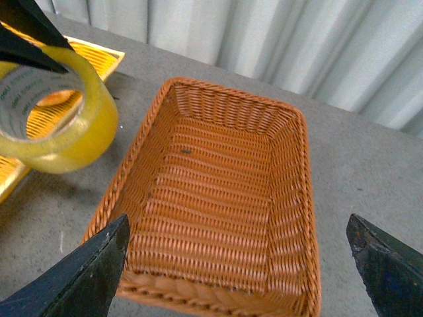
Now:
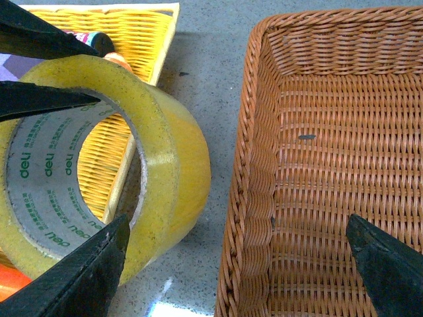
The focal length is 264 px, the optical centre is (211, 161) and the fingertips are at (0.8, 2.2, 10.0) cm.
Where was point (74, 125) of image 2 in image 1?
[41, 87]
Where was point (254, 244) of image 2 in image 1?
[131, 198]
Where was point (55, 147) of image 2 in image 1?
[24, 93]
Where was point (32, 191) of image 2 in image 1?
[2, 109]
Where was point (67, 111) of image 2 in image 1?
[43, 74]
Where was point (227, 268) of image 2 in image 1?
[107, 199]
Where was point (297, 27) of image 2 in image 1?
[194, 87]
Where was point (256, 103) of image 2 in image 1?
[156, 118]
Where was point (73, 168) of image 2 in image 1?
[27, 112]
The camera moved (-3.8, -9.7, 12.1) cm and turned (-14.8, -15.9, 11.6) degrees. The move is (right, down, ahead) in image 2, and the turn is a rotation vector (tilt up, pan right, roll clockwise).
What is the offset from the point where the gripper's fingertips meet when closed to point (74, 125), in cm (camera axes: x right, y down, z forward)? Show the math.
Same point in image 1: (41, 87)
Lens distortion: small
Corrected for the turn = (41, 87) rotated by (14.8, 15.9, -11.6) degrees = (104, 51)
Disparity in y = 51 - 125 = -74 px
Pixels from centre = 51 - 161 = -110 px
Depth = (focal length * move down - pixels from centre * move ahead) / disparity = (264 * (-9.7) - (-110) * 12.1) / (-74) = (-2560.8 - (-1331)) / (-74) = -1229.8 / (-74) = 16.6 cm
Right of the camera = (x - centre x) * depth / focal length = (74 - 211) * 16.6 / 264 = -8.6 cm
Down from the camera = (y - centre y) * depth / focal length = (125 - 161) * 16.6 / 264 = -2.3 cm
Offset = (right, down, depth) - fingertips = (-8.6, -2.3, 16.6) - (0.8, 2.2, 10.0) = (-9.4, -4.5, 6.6) cm
Would closing now pinch that exact spot? no
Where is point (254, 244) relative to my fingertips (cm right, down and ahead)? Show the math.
Same point in image 1: (131, 198)
Lens distortion: small
Corrected for the turn = (131, 198) rotated by (14.8, 15.9, -11.6) degrees = (209, 137)
Disparity in y = 137 - 244 = -107 px
Pixels from centre = 137 - 161 = -24 px
Depth = (focal length * move down - pixels from centre * move ahead) / disparity = (264 * (-9.7) - (-24) * 12.1) / (-107) = (-2560.8 - (-290.4)) / (-107) = -2270.4 / (-107) = 21.2 cm
Right of the camera = (x - centre x) * depth / focal length = (254 - 211) * 21.2 / 264 = 3.5 cm
Down from the camera = (y - centre y) * depth / focal length = (244 - 161) * 21.2 / 264 = 6.7 cm
Offset = (right, down, depth) - fingertips = (3.5, 6.7, 21.2) - (0.8, 2.2, 10.0) = (2.7, 4.5, 11.2) cm
Would closing now pinch that exact spot? no
